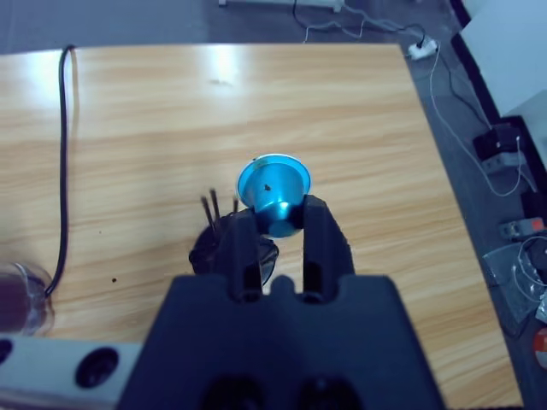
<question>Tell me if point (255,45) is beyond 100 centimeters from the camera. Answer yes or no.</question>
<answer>no</answer>
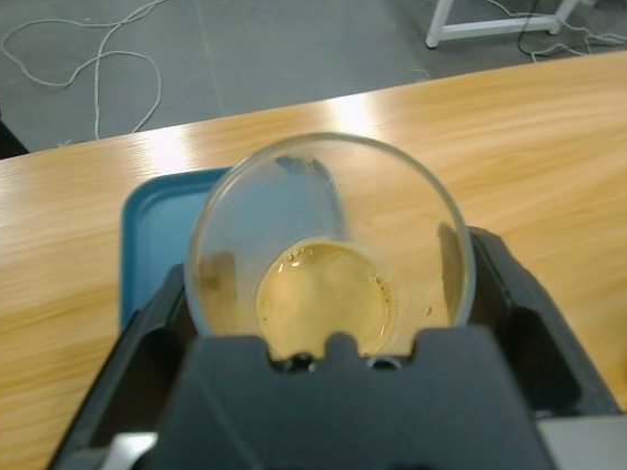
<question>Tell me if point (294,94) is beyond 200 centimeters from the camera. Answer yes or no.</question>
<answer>no</answer>
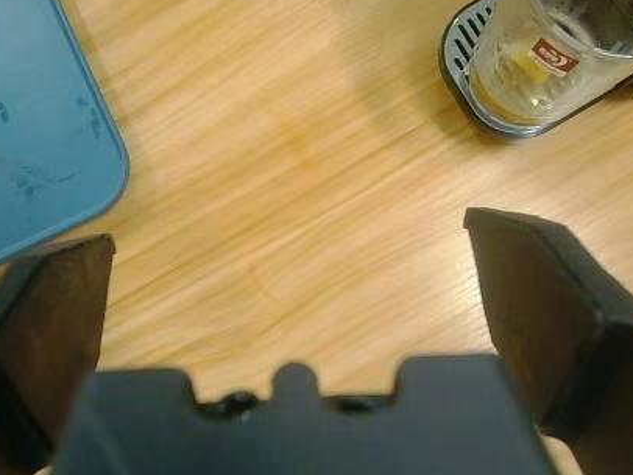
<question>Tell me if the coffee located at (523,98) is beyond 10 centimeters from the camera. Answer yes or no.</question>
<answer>yes</answer>
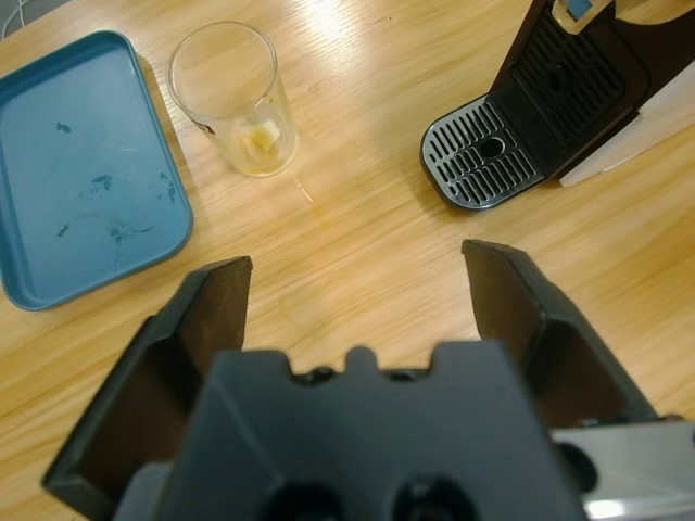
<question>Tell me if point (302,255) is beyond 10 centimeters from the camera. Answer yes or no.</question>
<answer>yes</answer>
